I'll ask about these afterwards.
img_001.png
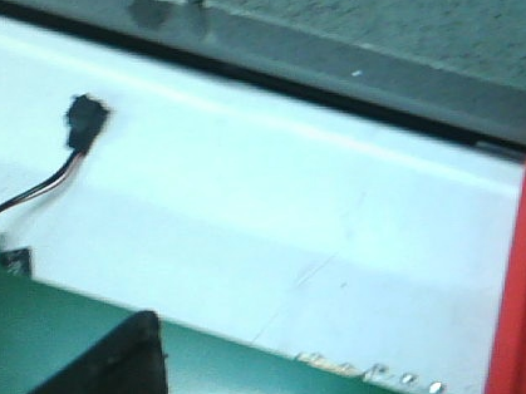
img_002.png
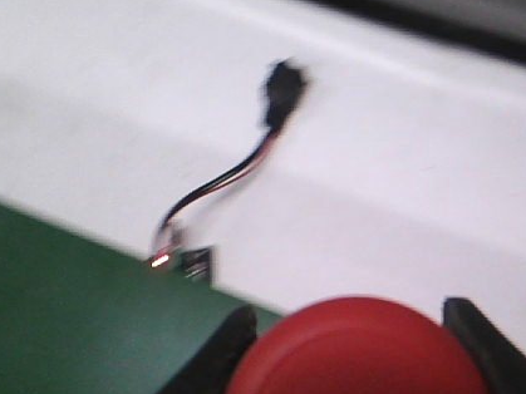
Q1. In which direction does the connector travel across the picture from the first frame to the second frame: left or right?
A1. Right

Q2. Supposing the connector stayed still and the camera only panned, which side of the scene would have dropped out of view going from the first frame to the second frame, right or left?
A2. Right

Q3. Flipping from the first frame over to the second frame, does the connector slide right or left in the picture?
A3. Right

